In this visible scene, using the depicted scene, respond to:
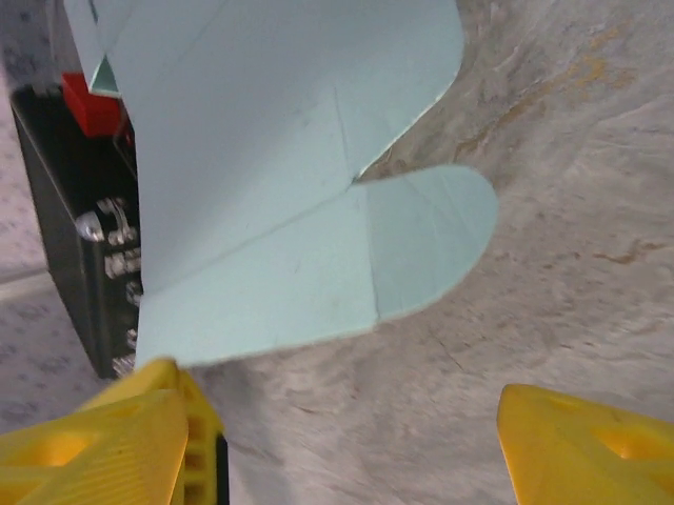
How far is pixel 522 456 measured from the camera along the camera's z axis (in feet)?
0.27

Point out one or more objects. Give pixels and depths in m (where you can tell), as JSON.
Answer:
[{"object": "black case", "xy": [74, 231], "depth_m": 0.341}, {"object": "paper box", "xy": [274, 158]}]

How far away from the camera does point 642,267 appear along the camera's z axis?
4.25 inches

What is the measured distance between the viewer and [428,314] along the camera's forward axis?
16.9 centimetres

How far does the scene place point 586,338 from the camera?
124 millimetres

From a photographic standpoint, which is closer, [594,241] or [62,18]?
[594,241]

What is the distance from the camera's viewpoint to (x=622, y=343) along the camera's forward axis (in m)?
0.12

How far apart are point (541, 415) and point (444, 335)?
0.295ft

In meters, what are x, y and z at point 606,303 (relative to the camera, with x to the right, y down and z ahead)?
(0.077, 0.015, 0.117)

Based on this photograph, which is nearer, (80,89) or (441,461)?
(441,461)

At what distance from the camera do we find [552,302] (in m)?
0.13

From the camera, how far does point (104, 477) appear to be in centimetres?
6.4

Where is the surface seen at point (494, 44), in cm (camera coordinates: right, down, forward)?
(4.6, -6.1, 12.0)

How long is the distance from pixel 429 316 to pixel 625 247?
7.7cm

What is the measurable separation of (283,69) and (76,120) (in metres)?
0.34

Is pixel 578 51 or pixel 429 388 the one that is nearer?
pixel 578 51

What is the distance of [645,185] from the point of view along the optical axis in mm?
103

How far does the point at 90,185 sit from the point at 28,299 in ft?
1.92
